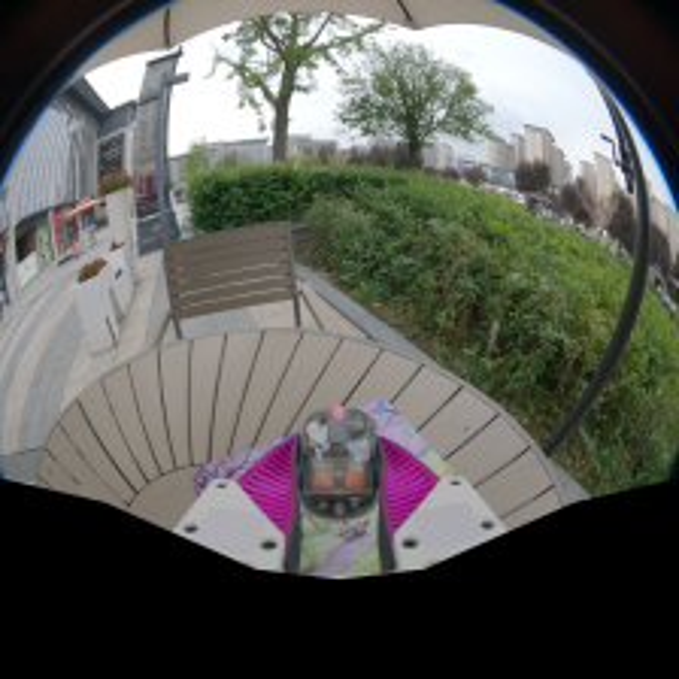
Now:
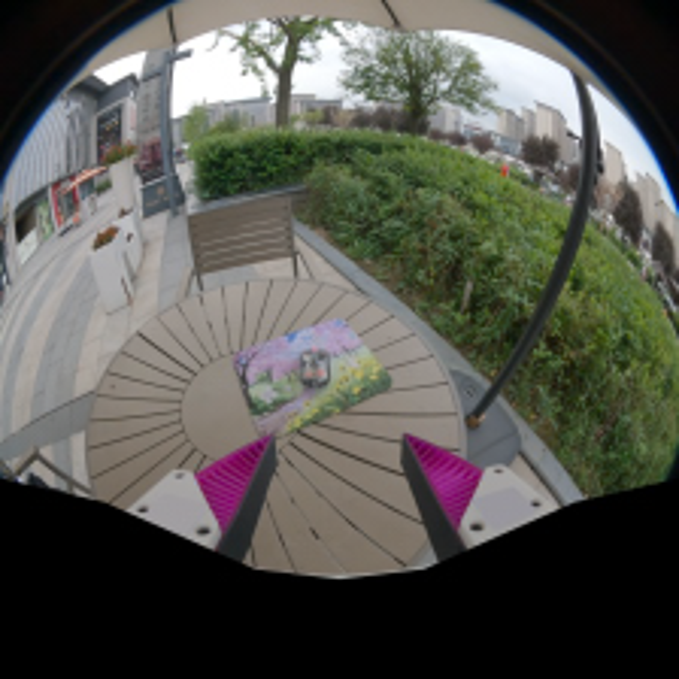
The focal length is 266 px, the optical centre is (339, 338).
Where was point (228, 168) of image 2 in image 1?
[224, 203]
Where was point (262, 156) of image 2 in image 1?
[259, 191]
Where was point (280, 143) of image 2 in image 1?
[277, 178]
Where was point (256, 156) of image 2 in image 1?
[252, 191]
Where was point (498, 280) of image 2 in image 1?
[530, 316]
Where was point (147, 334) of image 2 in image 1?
[89, 405]
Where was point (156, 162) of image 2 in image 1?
[152, 196]
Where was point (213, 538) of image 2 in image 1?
on the gripper
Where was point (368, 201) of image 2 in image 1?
[374, 237]
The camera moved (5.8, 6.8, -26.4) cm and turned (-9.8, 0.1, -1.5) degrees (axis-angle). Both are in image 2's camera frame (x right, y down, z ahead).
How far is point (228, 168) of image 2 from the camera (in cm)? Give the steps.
Same point in image 1: (224, 203)
Lens distortion: too large to triangulate
Depth by eye ≈ 263.6 cm
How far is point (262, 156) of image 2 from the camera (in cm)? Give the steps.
Same point in image 1: (259, 191)
Lens distortion: too large to triangulate
Depth by eye ≈ 274.3 cm
